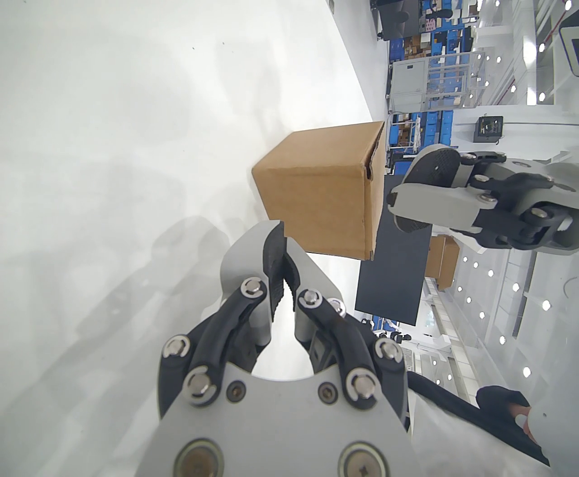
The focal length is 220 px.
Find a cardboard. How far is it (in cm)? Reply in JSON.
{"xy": [320, 181], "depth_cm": 14.1}
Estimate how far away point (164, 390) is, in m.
0.061
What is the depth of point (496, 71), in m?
4.406
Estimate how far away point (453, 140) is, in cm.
555.7
